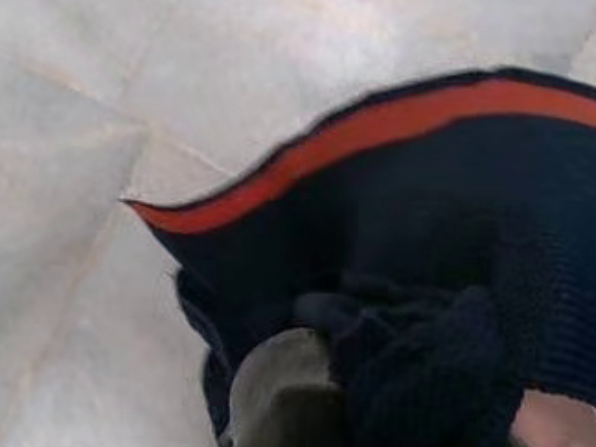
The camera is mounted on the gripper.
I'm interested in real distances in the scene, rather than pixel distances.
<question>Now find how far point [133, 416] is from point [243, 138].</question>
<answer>25.4 cm.</answer>
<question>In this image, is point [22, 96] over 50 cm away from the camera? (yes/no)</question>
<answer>Yes.</answer>
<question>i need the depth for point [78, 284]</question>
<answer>62.1 cm.</answer>
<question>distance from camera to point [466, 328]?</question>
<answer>7.1 cm.</answer>
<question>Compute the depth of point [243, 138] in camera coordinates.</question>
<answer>63.0 cm.</answer>
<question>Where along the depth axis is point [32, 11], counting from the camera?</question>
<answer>63.6 cm.</answer>
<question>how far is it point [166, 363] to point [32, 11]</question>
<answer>32.4 cm.</answer>
